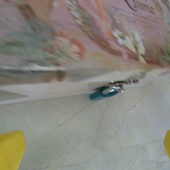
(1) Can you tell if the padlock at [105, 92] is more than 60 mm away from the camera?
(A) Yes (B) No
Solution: (A)
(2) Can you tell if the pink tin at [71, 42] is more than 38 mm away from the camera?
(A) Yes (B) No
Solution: (A)
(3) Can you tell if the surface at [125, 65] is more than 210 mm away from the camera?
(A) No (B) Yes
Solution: (A)
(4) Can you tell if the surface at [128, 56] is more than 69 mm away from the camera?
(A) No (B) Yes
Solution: (B)
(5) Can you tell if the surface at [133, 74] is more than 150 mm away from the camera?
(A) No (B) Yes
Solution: (A)
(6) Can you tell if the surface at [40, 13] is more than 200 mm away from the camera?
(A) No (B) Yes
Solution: (A)
